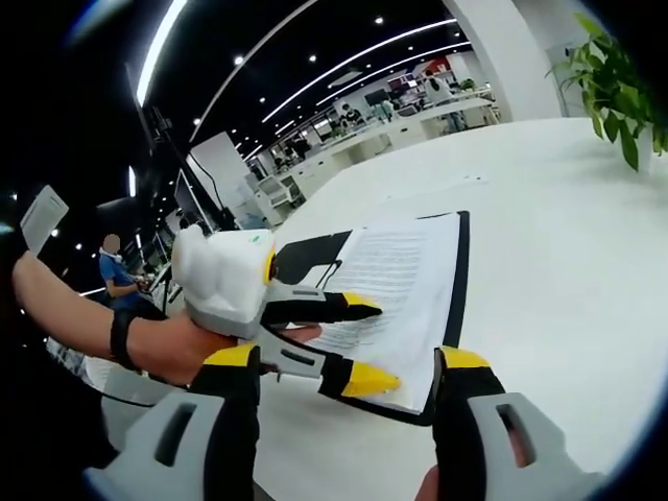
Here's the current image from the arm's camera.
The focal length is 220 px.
### distance camera the spot at (x=240, y=389)
About 9.0 cm

### Give me the range from the camera to the page near (x=402, y=283).
About 26.5 cm

### Let me know the depth of the spot at (x=243, y=149).
About 477.9 cm

### Checking: how far is the spot at (x=377, y=385) from my camera right now?
About 14.9 cm

### Give me the depth of the spot at (x=356, y=352).
About 21.2 cm

### Please report the distance between the lens and the spot at (x=391, y=308).
About 24.1 cm

### From the camera, how far is the spot at (x=361, y=206)?
About 57.6 cm

